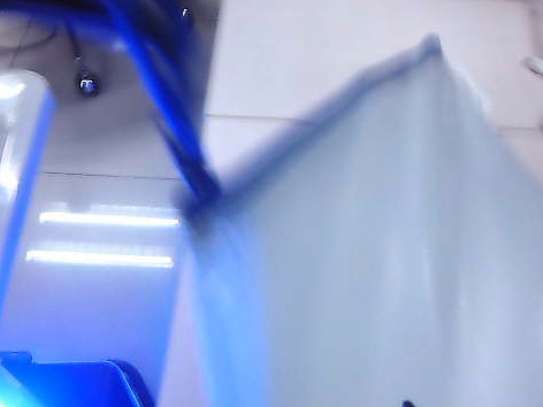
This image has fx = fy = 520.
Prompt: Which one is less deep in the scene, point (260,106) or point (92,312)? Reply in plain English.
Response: The nearer one is point (260,106).

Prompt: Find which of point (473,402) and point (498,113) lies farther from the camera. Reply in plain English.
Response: Point (498,113) is the more distant one.

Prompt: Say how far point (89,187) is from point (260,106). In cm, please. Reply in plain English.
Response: My estimate is 95.4 cm.

